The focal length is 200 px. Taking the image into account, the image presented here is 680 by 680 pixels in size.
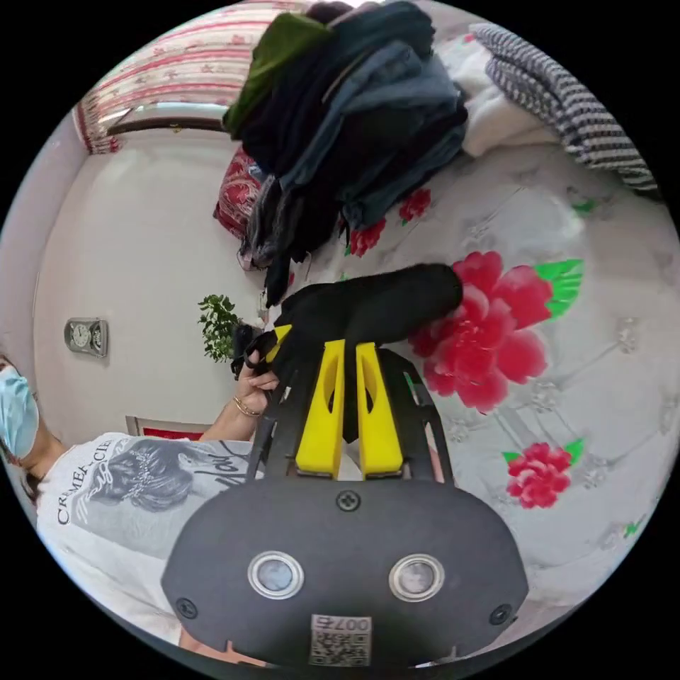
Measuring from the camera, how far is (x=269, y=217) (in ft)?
1.591

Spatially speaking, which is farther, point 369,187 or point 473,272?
point 369,187

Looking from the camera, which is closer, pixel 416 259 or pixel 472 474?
pixel 472 474

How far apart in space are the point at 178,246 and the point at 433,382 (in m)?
1.745

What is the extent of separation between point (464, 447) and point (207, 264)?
1.679 meters

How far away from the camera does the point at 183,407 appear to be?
119.1 centimetres

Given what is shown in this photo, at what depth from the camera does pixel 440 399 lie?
0.226 meters

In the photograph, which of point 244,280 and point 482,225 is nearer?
point 482,225

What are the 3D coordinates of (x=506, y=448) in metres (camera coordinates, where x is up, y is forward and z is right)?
(-0.103, 0.145, 0.169)

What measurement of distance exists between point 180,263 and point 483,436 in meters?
1.762

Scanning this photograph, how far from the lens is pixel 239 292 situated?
1.331 meters

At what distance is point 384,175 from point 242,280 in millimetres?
1356

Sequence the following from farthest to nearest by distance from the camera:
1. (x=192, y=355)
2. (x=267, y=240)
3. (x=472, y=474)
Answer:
1. (x=192, y=355)
2. (x=267, y=240)
3. (x=472, y=474)

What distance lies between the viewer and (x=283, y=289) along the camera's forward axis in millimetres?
937

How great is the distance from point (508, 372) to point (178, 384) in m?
1.718

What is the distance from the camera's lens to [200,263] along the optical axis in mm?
1171

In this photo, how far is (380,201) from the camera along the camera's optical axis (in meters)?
0.335

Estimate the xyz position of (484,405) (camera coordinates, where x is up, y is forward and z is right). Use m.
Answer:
(-0.063, 0.177, 0.155)

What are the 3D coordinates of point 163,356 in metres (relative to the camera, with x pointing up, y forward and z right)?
(-0.066, 1.088, -1.270)

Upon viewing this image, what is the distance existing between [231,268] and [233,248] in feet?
0.515

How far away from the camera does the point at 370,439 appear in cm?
6.6

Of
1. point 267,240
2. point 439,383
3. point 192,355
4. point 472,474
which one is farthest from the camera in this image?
point 192,355

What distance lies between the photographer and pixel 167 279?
41.52 inches
